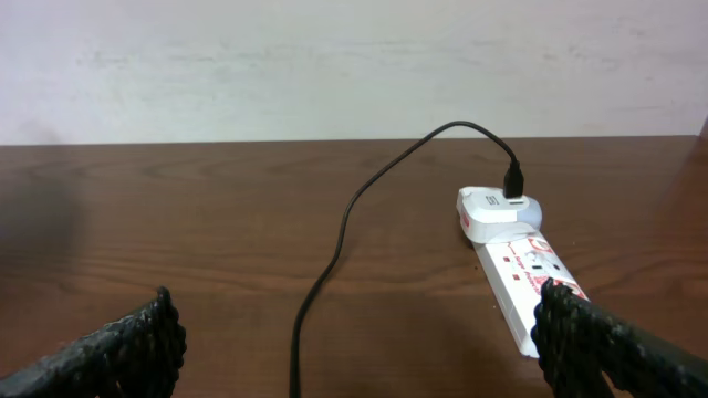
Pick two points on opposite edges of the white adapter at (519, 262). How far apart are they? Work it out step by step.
True size: about 6.4 cm
Edges: (487, 278), (551, 248)
Size in the image = sqrt((551 - 487)^2 + (278 - 248)^2) = 71 px
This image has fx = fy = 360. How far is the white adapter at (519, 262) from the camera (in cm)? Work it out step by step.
Depth = focal length * true size / size in the image = 360 * 6.4 / 71 = 32.5 cm
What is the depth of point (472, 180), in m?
0.476
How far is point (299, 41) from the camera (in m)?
0.536
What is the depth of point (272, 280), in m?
0.334
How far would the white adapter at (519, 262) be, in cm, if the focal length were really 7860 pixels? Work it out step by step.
Depth = focal length * true size / size in the image = 7860 * 6.4 / 71 = 708.5 cm
